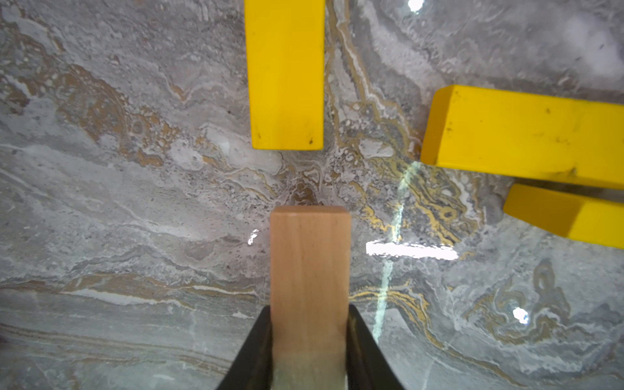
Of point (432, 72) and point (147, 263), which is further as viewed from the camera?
point (147, 263)

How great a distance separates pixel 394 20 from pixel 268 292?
0.14m

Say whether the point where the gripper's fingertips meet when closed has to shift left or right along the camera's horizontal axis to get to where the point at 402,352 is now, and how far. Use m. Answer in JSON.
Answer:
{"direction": "right", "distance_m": 0.055}

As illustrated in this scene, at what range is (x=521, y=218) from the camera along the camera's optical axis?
97mm

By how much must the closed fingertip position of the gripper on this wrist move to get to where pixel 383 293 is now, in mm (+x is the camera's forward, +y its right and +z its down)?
(25, 41, 2)

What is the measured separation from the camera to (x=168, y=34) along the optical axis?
9.6cm

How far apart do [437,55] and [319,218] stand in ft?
0.27

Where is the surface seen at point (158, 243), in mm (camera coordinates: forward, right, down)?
(119, -82, 27)

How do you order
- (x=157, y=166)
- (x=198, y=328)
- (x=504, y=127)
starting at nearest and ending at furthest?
(x=504, y=127), (x=157, y=166), (x=198, y=328)

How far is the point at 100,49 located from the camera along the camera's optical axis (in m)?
0.10

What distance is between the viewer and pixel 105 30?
9.7 centimetres

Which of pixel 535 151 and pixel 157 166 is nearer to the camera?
pixel 535 151

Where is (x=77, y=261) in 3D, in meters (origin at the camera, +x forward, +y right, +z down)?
(0.124, -0.132, 0.037)

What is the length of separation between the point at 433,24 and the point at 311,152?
0.07 m

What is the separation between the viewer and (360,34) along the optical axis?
93 millimetres

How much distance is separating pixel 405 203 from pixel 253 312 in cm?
10.2

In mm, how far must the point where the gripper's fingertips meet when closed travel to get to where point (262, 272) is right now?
37

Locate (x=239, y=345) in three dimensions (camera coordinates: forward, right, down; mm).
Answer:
(132, -43, 87)

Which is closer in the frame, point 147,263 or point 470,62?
point 470,62

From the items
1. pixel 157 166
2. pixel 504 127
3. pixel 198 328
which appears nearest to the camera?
pixel 504 127

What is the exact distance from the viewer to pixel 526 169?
8.7 centimetres

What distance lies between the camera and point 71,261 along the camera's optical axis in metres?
0.12

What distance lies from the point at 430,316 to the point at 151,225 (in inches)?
6.27

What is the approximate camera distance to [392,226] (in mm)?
111

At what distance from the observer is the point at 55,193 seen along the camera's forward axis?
115mm

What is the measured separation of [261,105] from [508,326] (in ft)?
0.55

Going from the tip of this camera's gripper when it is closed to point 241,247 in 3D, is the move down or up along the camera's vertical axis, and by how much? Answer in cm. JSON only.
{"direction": "up", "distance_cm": 2.2}
